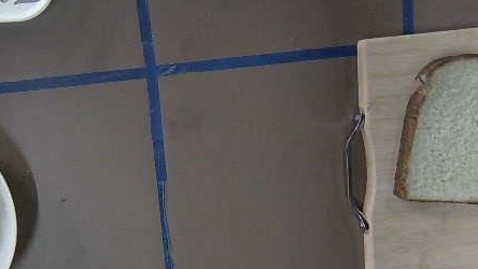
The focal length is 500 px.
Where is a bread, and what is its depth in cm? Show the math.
Position in the image: (463, 117)
Endpoints: (452, 201), (469, 55)
Size in pixels = sqrt((469 - 452)^2 + (201 - 55)^2) = 147 px
Physical size ≈ 13.2 cm
Distance from the camera = focal length * physical size / size in pixels = 500 * 13.2 / 147 = 44.9 cm
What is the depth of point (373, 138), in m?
0.459
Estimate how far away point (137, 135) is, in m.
0.461
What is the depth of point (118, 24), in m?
0.444
